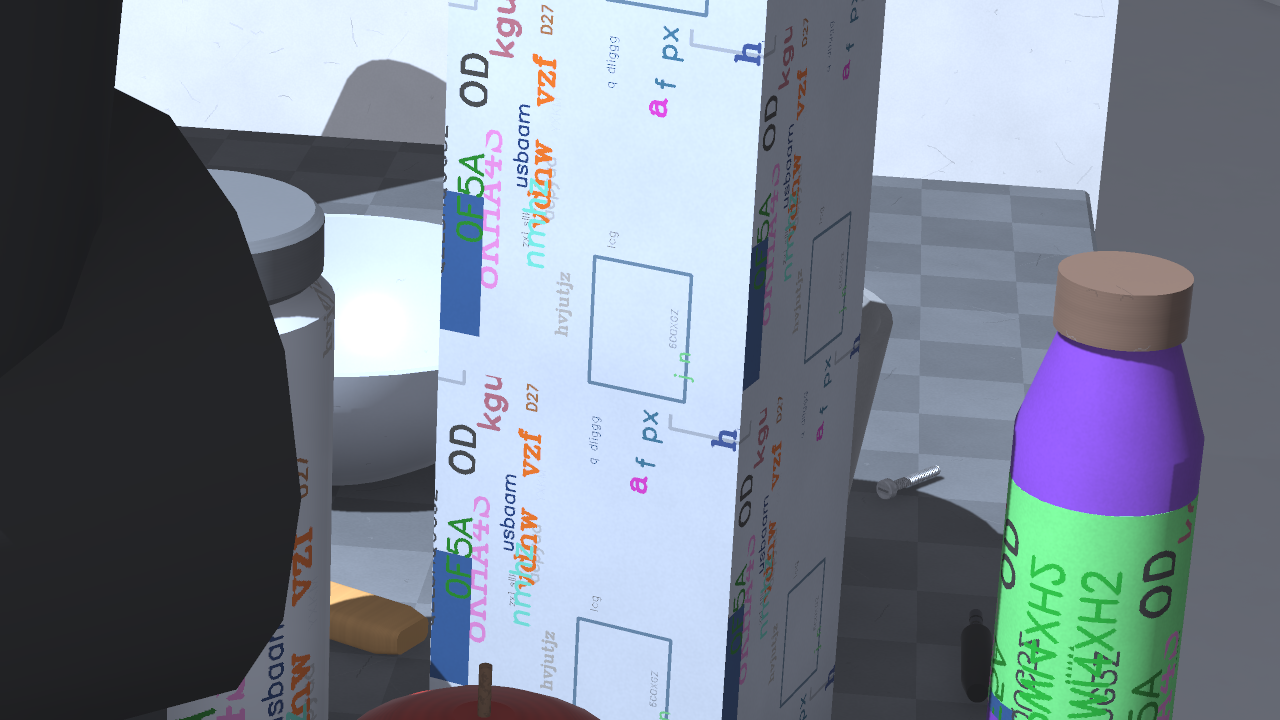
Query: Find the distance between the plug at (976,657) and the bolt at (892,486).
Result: 11.5 cm.
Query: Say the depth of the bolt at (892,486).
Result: 91.2 cm.
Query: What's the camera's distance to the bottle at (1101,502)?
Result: 72.4 cm.
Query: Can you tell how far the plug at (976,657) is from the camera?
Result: 80.5 cm.
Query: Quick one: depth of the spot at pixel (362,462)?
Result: 88.1 cm.
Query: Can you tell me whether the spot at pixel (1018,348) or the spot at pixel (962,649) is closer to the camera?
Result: The spot at pixel (962,649).
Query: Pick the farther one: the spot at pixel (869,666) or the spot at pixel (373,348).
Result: The spot at pixel (373,348).
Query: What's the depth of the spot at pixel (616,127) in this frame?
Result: 67.4 cm.
